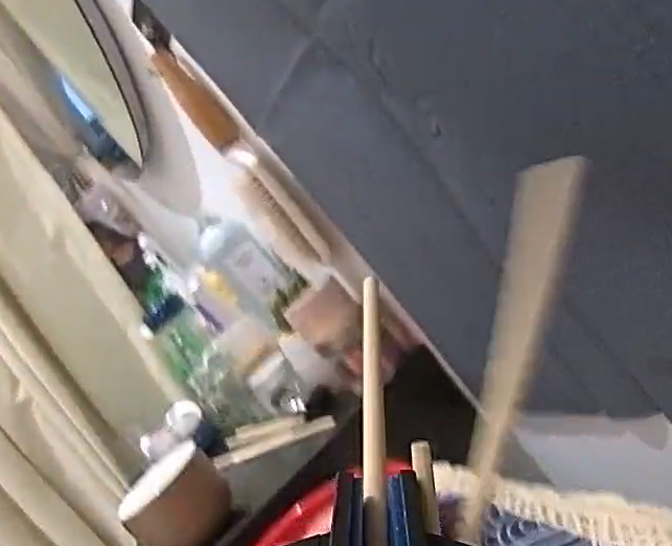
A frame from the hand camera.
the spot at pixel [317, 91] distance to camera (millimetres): 408
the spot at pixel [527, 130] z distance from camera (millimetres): 281
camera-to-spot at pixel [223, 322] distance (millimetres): 868
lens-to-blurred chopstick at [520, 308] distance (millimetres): 356
